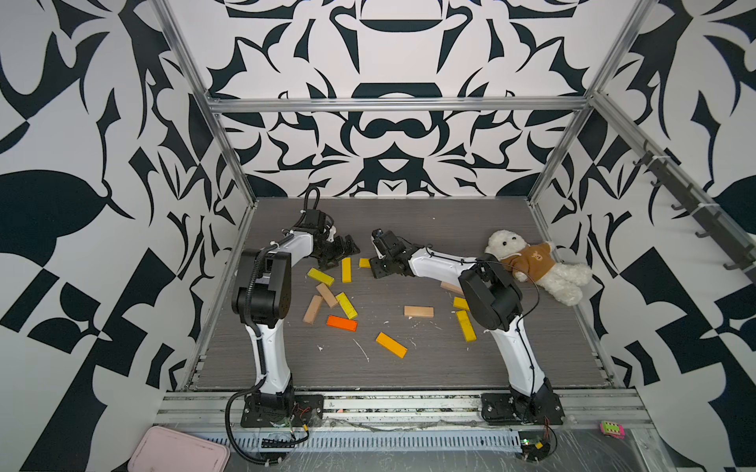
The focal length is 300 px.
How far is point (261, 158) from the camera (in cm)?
112.5
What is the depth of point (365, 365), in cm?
83.2
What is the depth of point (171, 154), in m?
0.804
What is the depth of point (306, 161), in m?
1.136
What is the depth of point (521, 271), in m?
0.944
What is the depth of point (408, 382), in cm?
80.6
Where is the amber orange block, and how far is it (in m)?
(393, 346), 0.853 m
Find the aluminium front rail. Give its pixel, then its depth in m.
(584, 408), 0.773 m
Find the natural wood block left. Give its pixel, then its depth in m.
(310, 315), 0.906 m
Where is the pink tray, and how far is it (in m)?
(169, 448), 0.698 m
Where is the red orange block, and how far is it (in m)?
(333, 321), 0.900 m
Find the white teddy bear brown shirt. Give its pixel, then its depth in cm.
(563, 282), 90.6 cm
